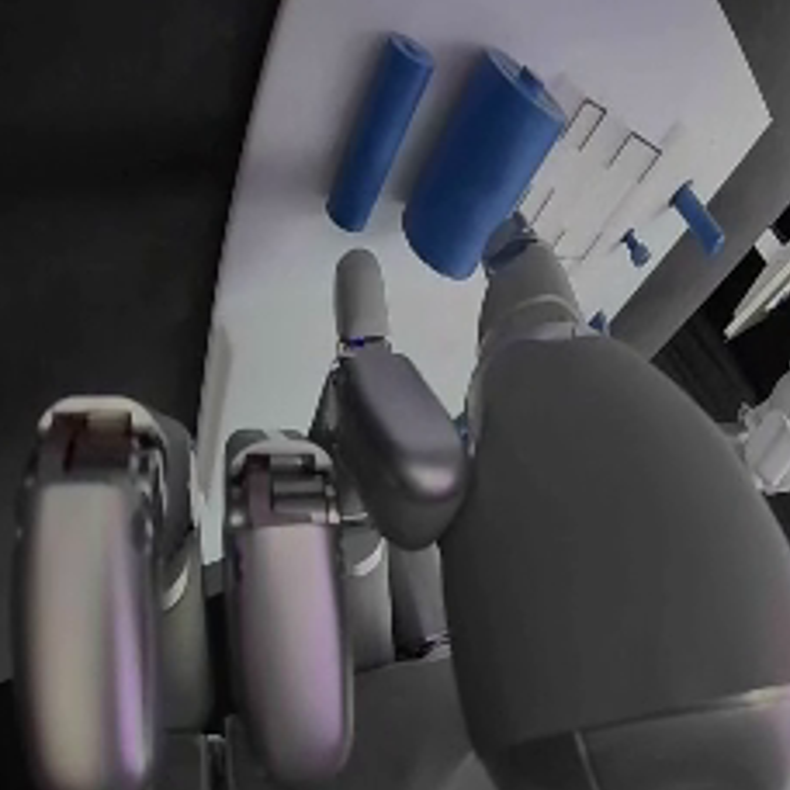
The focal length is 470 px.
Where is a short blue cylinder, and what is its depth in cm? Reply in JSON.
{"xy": [507, 123], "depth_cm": 13.1}
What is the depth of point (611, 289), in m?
0.372
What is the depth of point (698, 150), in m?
0.280
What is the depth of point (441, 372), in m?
0.296
